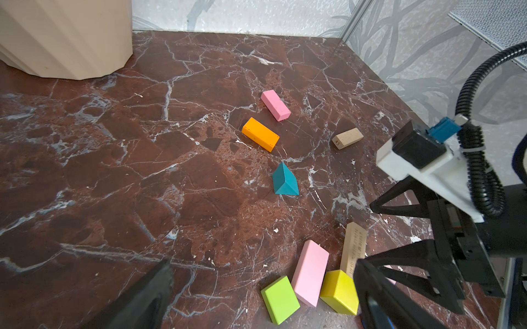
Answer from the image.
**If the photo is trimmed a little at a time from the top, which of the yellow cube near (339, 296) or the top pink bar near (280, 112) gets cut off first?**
the top pink bar

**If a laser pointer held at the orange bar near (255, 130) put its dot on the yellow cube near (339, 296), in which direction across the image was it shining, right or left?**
right

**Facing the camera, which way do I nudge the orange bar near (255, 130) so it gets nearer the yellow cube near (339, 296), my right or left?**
left

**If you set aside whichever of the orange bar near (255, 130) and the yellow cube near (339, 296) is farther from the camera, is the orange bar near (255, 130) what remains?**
no

